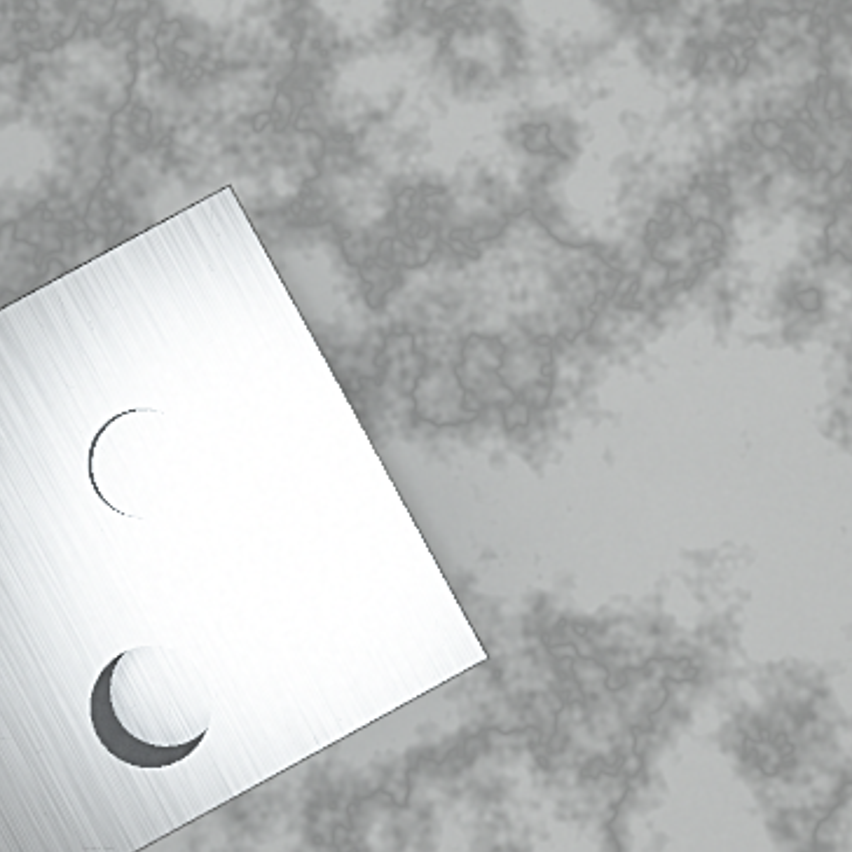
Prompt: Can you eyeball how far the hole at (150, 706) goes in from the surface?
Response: About 2.5 cm

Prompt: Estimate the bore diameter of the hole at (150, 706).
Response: About 2.1 cm

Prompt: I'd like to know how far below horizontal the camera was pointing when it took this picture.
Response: About 86 degrees

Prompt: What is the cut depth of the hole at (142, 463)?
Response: About 0.6 cm

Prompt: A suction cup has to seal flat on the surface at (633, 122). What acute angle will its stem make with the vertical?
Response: About 0 degrees

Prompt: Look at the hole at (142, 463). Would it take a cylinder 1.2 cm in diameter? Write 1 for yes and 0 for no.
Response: 1

